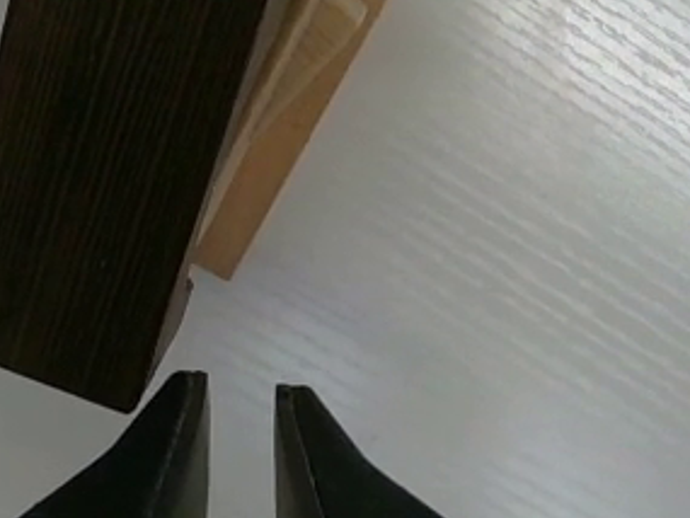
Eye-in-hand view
Q: distance between the spot at pixel (x=470, y=296) and the spot at pixel (x=102, y=98), in inches?
=> Around 5.2 inches
What's the distance from my viewpoint to the spot at pixel (x=243, y=90), in inches?
=> Around 4.5 inches
Check which of the spot at pixel (x=102, y=98) and the spot at pixel (x=470, y=296) is farther from the camera.
=> The spot at pixel (x=470, y=296)
Which is the more distant of the spot at pixel (x=15, y=412) and the spot at pixel (x=168, y=100)?
=> The spot at pixel (x=15, y=412)
